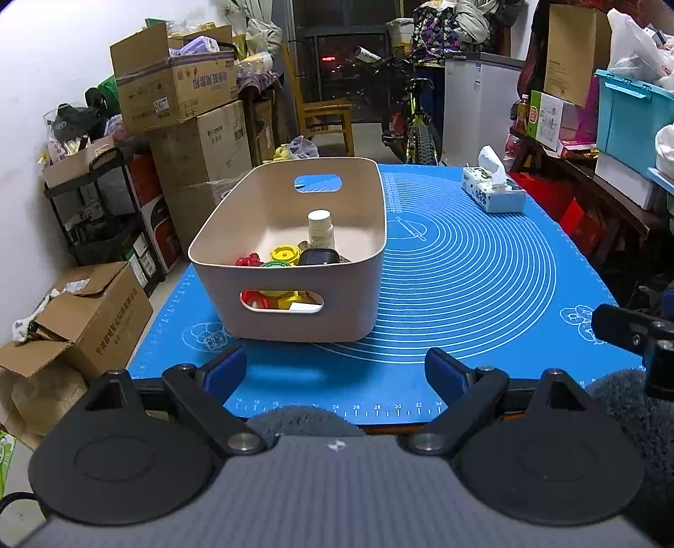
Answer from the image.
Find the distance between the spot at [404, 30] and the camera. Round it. 208 centimetres
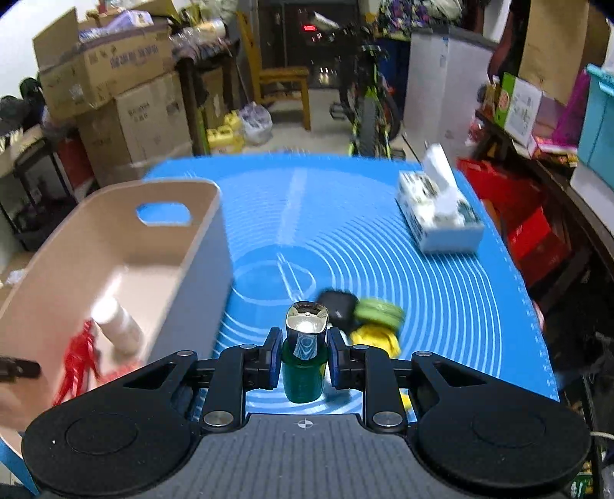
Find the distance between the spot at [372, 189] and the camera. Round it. 47 centimetres
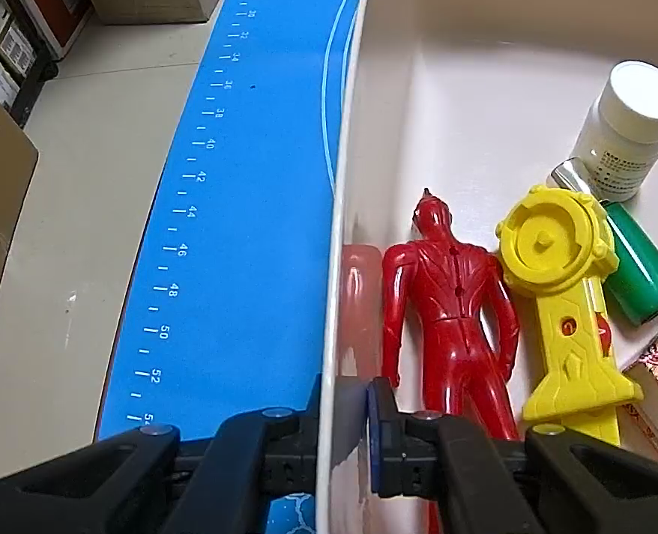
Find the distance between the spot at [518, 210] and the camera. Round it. 21 centimetres
